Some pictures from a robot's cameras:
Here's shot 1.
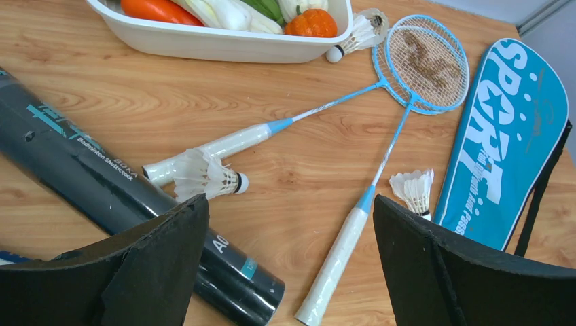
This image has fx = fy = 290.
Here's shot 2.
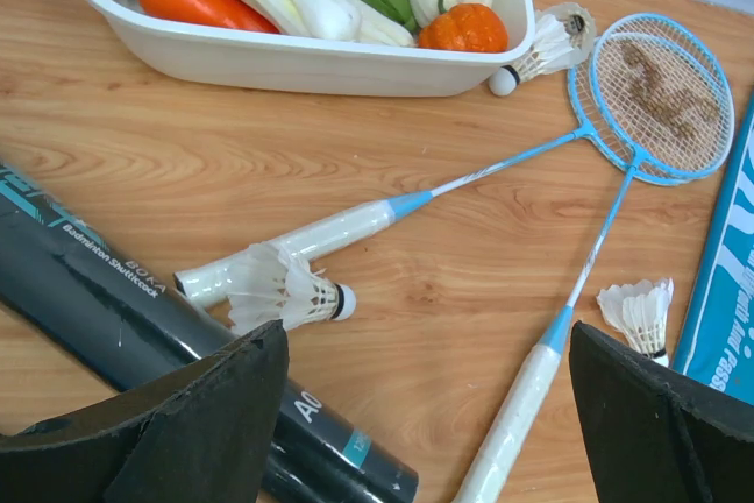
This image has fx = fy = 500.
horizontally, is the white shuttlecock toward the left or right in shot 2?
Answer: right
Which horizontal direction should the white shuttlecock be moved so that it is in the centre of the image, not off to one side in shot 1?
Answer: left
